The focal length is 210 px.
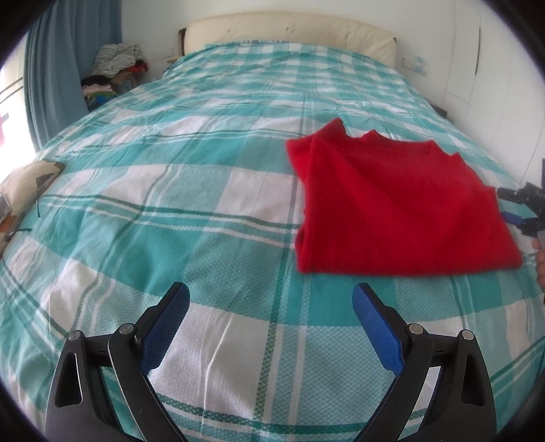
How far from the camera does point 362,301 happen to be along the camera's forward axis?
97 mm

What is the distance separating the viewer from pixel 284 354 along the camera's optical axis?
0.393ft

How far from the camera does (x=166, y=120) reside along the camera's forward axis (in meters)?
0.38

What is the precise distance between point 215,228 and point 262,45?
1.42m

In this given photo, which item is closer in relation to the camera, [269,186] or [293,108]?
[269,186]

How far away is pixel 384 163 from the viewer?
0.839 feet

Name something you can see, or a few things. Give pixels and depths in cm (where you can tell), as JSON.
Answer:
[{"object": "checked bedspread", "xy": [191, 190], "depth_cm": 22.8}, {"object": "headboard", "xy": [290, 34]}, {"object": "sweater", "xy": [398, 211], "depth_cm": 18.7}]

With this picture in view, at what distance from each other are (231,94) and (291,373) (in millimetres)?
677

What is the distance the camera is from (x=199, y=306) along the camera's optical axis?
138mm

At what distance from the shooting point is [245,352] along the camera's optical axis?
0.12m

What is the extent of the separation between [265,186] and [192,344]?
0.18 metres

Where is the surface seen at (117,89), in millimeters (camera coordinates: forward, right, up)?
(1196, -1373, 1228)

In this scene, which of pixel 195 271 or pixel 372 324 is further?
pixel 195 271

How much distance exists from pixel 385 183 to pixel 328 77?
3.150ft

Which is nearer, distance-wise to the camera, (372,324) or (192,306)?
(372,324)

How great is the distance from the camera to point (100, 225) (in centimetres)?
18.7

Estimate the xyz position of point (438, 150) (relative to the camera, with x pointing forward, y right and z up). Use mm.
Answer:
(274, 307, 139)

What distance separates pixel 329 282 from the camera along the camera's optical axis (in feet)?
0.51
